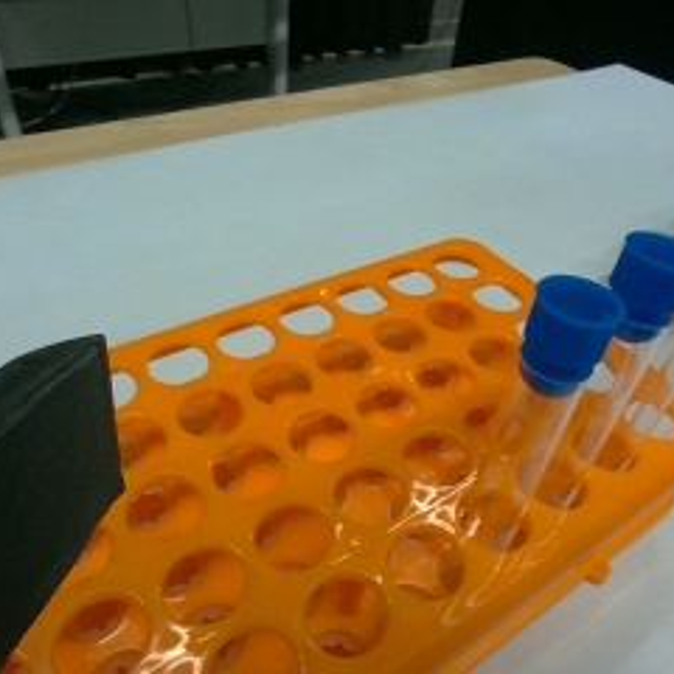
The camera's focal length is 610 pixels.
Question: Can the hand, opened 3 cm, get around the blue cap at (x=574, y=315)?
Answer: yes

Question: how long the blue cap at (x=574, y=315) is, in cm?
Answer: 2.2 cm

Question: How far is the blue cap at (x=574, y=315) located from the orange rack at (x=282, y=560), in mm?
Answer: 87 mm

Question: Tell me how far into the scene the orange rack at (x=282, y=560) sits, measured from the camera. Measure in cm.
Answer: 14.5 cm

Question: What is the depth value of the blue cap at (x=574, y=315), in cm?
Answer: 11.2 cm

